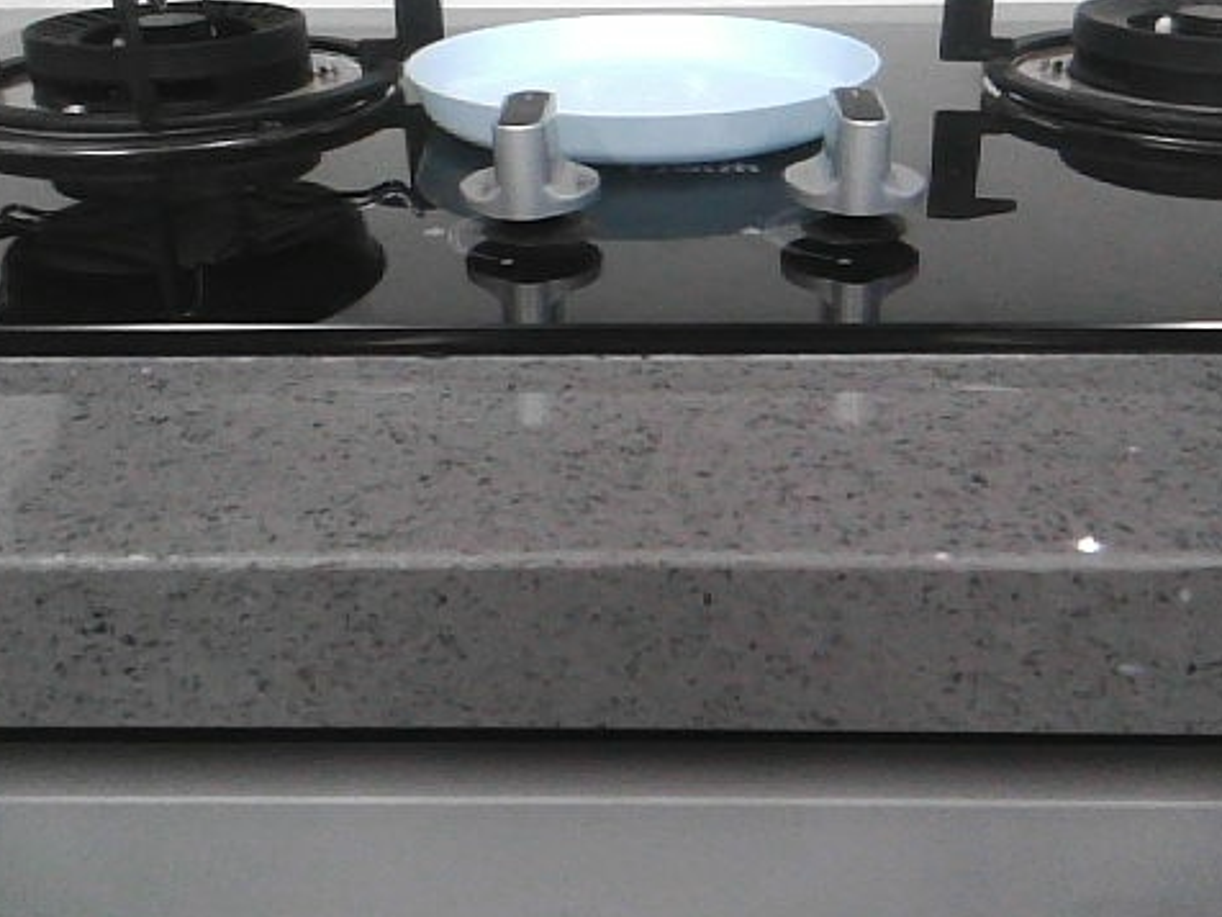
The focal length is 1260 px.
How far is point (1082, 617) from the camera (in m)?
0.236
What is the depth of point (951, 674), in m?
0.241
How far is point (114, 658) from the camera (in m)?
0.244
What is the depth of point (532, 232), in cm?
36.3
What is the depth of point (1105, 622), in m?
0.237
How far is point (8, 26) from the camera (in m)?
0.797
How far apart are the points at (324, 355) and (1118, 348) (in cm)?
19.6
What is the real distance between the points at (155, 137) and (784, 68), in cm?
25.9
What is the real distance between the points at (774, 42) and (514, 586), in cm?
37.6
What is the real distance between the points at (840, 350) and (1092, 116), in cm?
21.2
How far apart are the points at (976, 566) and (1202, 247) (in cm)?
68.6
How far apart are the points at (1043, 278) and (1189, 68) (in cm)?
37.8
